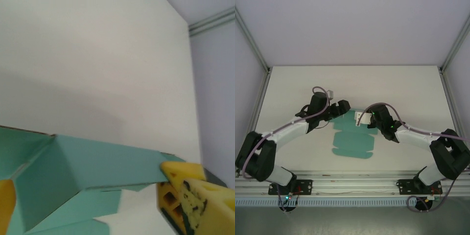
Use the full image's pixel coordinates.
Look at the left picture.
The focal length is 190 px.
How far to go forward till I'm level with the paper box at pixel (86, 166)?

2.4 centimeters forward.

